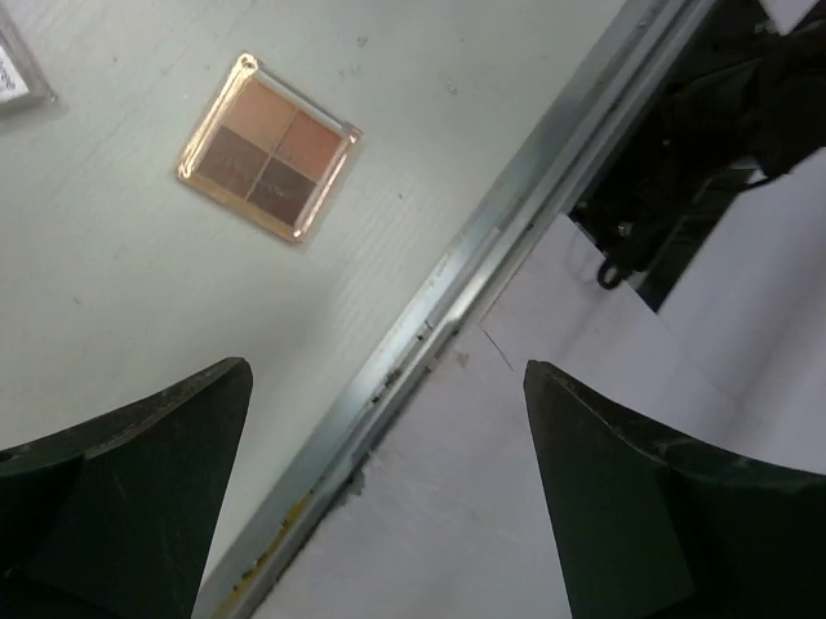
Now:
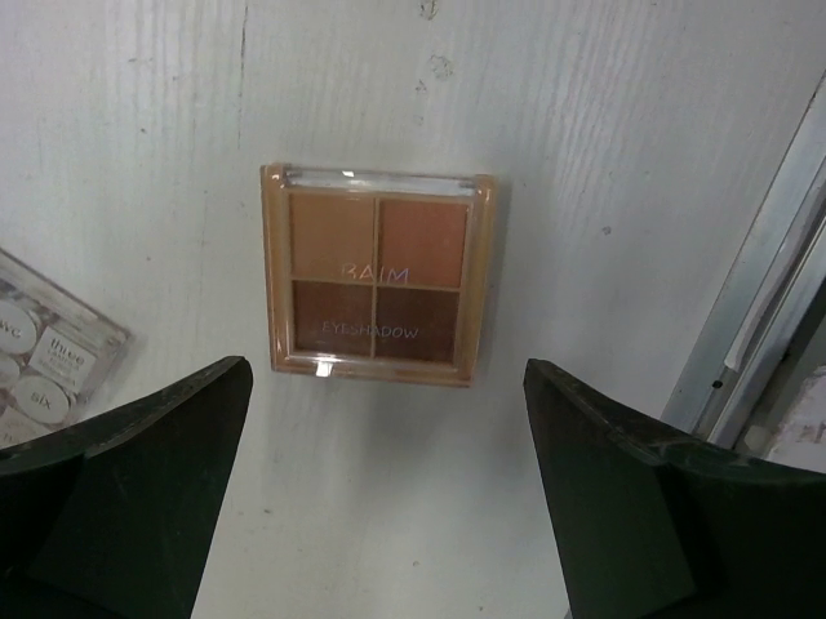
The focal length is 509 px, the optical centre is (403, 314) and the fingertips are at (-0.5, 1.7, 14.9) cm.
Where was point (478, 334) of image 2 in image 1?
[314, 214]
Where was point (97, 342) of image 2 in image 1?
[35, 83]
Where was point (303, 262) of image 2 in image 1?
[235, 119]
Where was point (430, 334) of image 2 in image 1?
[289, 200]
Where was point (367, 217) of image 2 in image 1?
[286, 114]
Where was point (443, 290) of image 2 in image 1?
[309, 178]
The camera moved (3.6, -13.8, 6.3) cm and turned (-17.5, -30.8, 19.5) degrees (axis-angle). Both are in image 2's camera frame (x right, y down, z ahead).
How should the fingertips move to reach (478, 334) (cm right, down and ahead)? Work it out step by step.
Match in image 1: (314, 214)
Lens distortion: small
With the camera's turn undone = (314, 214) rotated by (17.5, 30.8, -19.5) degrees = (535, 20)
Disparity in y = 20 − 334 = -314 px
Pixels from centre = 20 − 314 = -294 px
Depth = (focal length × move down − pixels from centre × move ahead) / disparity = (509 × (-13.8) − (-294) × 6.3) / (-314) = (-7024.2 − (-1852.2)) / (-314) = -5172 / (-314) = 16.5 cm
Right of the camera = (x − centre x) × depth / focal length = (478 − 403) × 16.5 / 509 = 2.4 cm
Down from the camera = (y − centre y) × depth / focal length = (334 − 314) × 16.5 / 509 = 0.6 cm
From the fingertips = (right, down, depth) − fingertips = (2.4, 0.6, 16.5) − (-0.5, 1.7, 14.9) = (2.9, -1.1, 1.6) cm
If I closed now, would that point be between the fingertips? no
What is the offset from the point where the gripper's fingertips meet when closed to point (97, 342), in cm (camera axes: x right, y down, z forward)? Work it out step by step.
Match in image 1: (35, 83)
Lens distortion: small
With the camera's turn undone = (35, 83) rotated by (17.5, 30.8, -19.5) degrees = (260, 38)
Disparity in y = 38 − 342 = -304 px
Pixels from centre = 38 − 314 = -276 px
Depth = (focal length × move down − pixels from centre × move ahead) / disparity = (509 × (-13.8) − (-276) × 6.3) / (-304) = (-7024.2 − (-1738.8)) / (-304) = -5285.4 / (-304) = 17.4 cm
Right of the camera = (x − centre x) × depth / focal length = (97 − 403) × 17.4 / 509 = -10.5 cm
Down from the camera = (y − centre y) × depth / focal length = (342 − 314) × 17.4 / 509 = 1.0 cm
From the fingertips = (right, down, depth) − fingertips = (-10.5, 1.0, 17.4) − (-0.5, 1.7, 14.9) = (-10.0, -0.7, 2.5) cm
If I closed now, would that point be between the fingertips? no
